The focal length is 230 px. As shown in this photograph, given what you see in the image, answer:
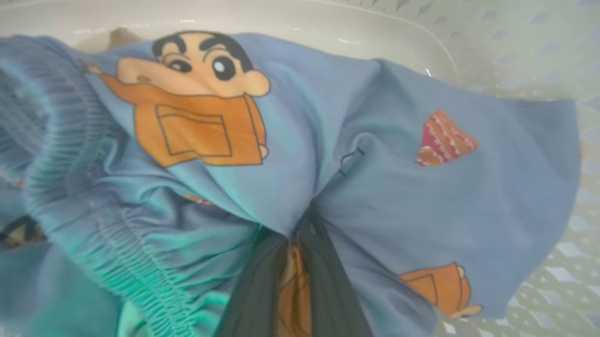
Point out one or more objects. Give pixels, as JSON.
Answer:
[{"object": "clothes", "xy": [374, 116]}]

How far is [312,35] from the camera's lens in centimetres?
10.1
